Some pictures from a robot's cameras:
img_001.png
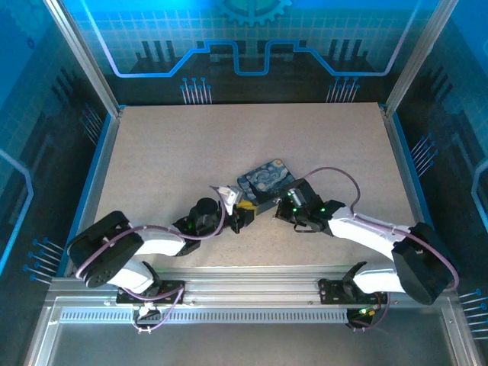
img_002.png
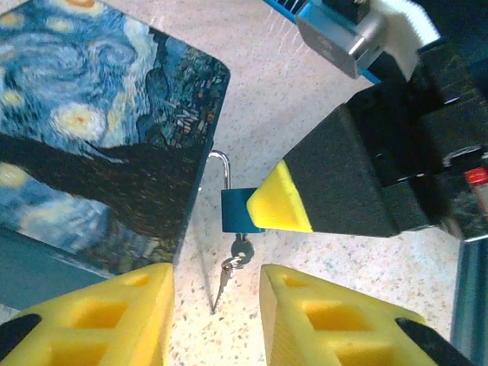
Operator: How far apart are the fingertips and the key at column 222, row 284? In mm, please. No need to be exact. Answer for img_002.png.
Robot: 119 mm
